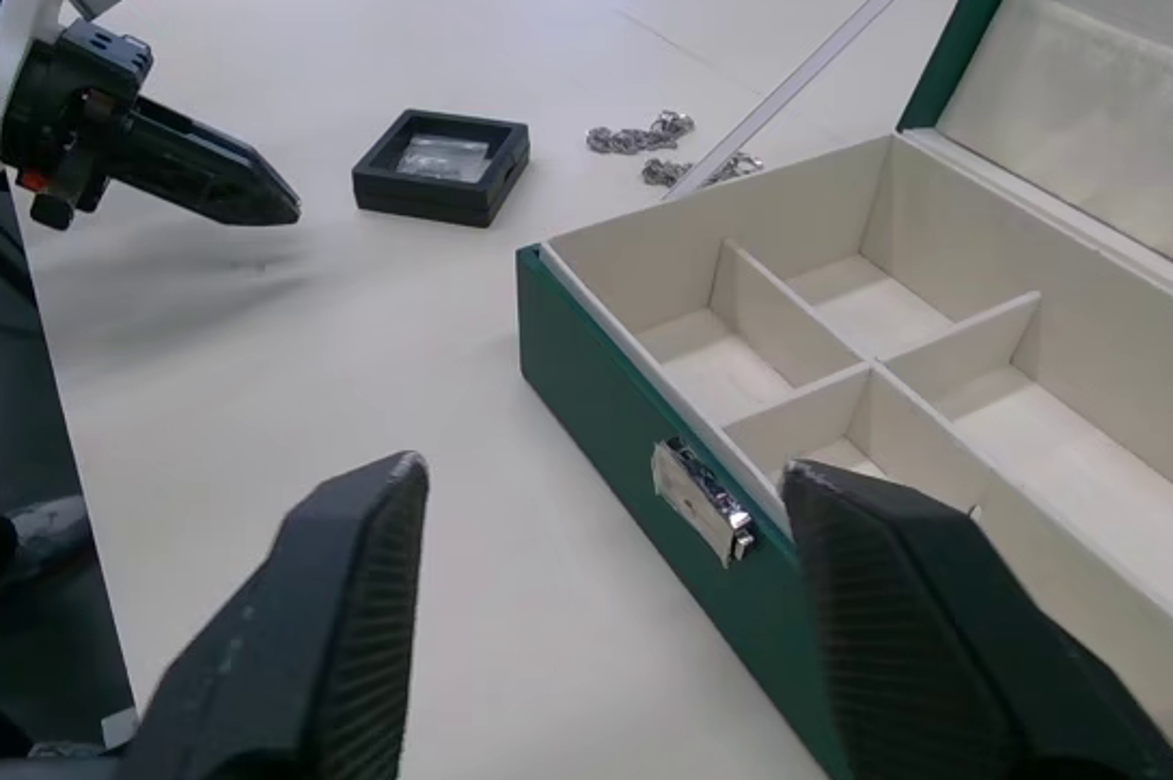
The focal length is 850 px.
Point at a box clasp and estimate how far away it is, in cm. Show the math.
Location: (682, 479)
Endpoints: (654, 449), (747, 551)
Size in the image = sqrt((747 - 654)^2 + (551 - 449)^2) = 138 px
True size: about 3.8 cm
Distance from the camera = focal length * true size / size in the image = 850 * 3.8 / 138 = 23.4 cm
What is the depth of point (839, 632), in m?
0.085
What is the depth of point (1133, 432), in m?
0.289
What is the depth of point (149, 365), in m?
0.330
